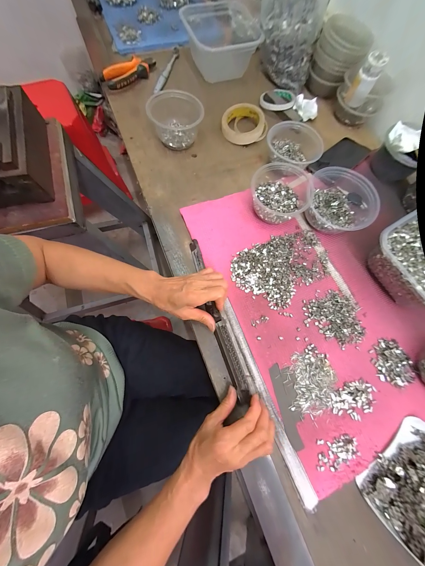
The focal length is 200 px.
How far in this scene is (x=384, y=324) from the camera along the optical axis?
366 mm

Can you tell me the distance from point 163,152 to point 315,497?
685mm

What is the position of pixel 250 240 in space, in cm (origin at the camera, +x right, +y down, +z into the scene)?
(7.6, -8.6, 39.8)

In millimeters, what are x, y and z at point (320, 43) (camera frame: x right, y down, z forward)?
(262, -580, 480)

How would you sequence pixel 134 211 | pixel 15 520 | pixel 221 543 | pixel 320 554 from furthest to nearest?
pixel 134 211
pixel 221 543
pixel 320 554
pixel 15 520

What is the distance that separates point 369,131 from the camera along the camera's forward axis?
1.708ft

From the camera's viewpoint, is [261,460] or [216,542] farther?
[216,542]

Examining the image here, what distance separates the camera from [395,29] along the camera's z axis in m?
0.46

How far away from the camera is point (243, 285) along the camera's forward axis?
37.0 cm

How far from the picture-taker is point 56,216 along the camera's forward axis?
1.438ft

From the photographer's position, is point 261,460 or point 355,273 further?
point 355,273

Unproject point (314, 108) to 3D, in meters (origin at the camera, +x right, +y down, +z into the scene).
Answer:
(0.259, -0.440, 0.498)

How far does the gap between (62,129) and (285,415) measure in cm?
81.7

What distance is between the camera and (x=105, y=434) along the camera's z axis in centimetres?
35.7

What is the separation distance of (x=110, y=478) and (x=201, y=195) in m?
0.60

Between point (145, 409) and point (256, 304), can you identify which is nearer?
point (256, 304)

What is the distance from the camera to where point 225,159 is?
46.4 centimetres

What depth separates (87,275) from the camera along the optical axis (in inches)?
12.70

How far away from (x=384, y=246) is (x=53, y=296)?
4.317ft

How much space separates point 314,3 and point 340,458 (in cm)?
95.2

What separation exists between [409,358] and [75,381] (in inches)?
20.61

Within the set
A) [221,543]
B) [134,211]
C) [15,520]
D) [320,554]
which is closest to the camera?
[15,520]

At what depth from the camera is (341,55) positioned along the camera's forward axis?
18.42 inches
